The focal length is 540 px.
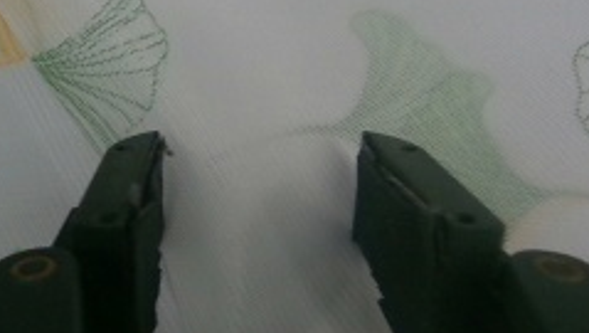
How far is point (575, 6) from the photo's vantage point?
0.133 metres

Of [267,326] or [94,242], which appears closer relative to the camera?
[94,242]

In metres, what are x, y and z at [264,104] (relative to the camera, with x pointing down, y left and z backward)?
(-0.013, 0.007, -0.115)

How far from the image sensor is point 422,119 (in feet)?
0.393

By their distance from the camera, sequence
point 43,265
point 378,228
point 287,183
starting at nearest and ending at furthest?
point 43,265 → point 378,228 → point 287,183

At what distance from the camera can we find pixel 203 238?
106 millimetres

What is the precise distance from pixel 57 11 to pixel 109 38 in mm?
14

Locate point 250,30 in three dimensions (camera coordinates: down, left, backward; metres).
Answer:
(-0.030, 0.010, -0.119)

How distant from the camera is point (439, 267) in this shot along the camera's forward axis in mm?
70

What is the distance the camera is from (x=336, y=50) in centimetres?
12.1

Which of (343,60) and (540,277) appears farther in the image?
(343,60)

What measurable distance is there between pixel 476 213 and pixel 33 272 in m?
0.056

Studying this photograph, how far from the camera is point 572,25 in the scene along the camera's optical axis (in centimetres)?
13.2

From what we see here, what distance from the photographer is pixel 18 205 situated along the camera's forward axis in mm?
102

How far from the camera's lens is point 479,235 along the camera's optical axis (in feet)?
0.229

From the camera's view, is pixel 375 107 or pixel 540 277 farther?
pixel 375 107

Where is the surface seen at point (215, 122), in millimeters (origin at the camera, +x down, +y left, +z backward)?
(-9, 17, -112)

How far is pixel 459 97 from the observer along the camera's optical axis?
123 millimetres

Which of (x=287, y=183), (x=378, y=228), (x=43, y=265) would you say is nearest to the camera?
(x=43, y=265)

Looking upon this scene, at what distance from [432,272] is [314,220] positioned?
0.137 feet

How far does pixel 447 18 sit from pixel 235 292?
0.078 meters
